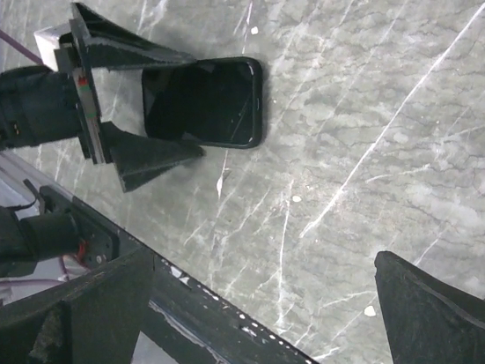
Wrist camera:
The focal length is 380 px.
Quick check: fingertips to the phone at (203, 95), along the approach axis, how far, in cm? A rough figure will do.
Approx. 22 cm.
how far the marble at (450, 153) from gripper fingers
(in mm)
Approx. 159 mm.
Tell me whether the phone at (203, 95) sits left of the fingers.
Yes.
